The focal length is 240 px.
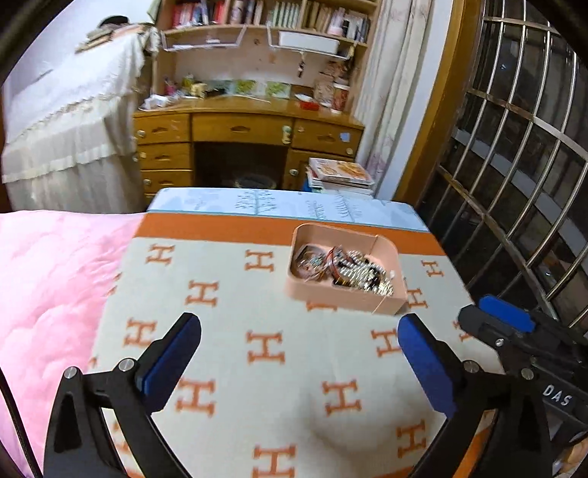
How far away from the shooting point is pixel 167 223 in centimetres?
41.4

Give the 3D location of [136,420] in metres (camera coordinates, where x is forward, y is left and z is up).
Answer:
(0.040, 0.046, -0.051)

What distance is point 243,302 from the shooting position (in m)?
0.318

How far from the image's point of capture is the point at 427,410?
0.215m

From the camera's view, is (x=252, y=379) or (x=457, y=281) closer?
(x=252, y=379)

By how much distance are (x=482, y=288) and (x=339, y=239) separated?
593 mm

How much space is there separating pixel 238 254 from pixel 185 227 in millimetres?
126

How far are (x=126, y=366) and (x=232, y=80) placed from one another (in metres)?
1.657

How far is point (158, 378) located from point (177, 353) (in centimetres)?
1.8

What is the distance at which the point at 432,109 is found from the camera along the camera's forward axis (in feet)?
2.364

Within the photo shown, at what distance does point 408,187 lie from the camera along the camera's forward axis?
0.948 m

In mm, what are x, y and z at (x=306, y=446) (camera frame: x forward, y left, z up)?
(183, -14, -227)

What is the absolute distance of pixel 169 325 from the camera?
26.8 centimetres

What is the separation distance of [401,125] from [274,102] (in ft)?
2.300

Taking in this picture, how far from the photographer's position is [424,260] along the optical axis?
1.450ft

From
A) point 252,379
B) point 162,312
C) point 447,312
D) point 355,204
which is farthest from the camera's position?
point 355,204

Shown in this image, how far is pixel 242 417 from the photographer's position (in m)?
0.200

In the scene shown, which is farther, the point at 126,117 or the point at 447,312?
the point at 126,117

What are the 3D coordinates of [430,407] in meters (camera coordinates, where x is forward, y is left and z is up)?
(0.218, -0.187, -0.228)

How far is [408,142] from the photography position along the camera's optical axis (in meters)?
0.936

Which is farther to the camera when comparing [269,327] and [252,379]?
[269,327]

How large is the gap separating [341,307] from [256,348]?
0.450 feet

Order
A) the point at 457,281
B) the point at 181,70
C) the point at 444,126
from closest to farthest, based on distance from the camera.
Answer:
the point at 457,281 → the point at 444,126 → the point at 181,70
